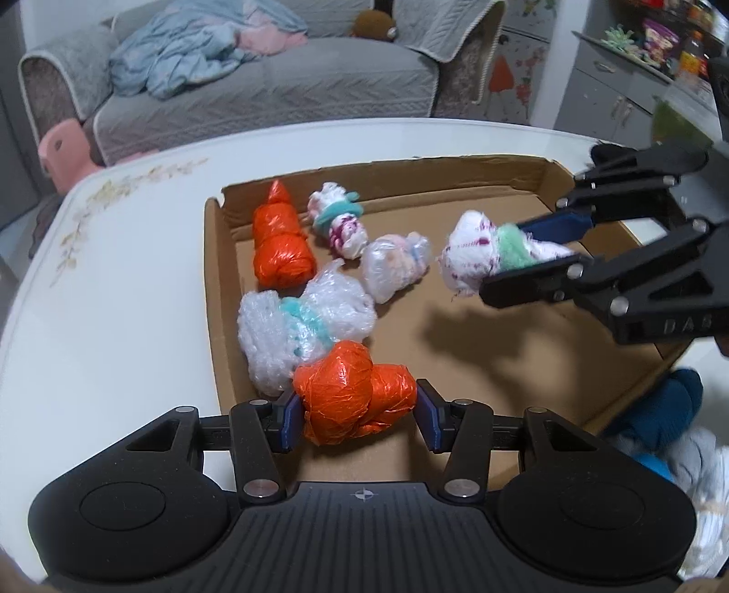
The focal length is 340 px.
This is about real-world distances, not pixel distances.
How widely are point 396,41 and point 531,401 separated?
151.7 centimetres

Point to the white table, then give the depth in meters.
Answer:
(114, 283), 0.226 meters

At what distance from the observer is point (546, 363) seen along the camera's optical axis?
0.653 ft

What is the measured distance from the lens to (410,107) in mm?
1033

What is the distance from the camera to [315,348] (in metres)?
0.155

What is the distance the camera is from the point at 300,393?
0.124m

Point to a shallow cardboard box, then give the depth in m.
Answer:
(455, 319), 0.216 m

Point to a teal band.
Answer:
[335,210]

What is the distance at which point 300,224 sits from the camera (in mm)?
254

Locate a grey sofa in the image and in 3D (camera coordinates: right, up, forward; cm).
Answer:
(274, 78), at (-27.8, 70.9, 85.2)

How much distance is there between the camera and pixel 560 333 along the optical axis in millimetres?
214

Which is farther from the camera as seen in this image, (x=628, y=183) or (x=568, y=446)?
(x=628, y=183)

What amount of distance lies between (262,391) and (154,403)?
85 millimetres

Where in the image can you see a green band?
(514, 248)

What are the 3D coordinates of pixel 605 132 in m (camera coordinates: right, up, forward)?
(1.043, 0.756, 1.041)

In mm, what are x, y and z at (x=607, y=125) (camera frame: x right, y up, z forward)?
(1043, 779, 1019)

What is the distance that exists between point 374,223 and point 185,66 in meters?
0.985

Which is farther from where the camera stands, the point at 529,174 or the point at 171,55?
the point at 171,55

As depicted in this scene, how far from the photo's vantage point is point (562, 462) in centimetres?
6.3

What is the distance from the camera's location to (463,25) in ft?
2.629

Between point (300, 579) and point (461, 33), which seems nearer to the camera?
point (300, 579)

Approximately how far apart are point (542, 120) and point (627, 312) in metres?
1.816
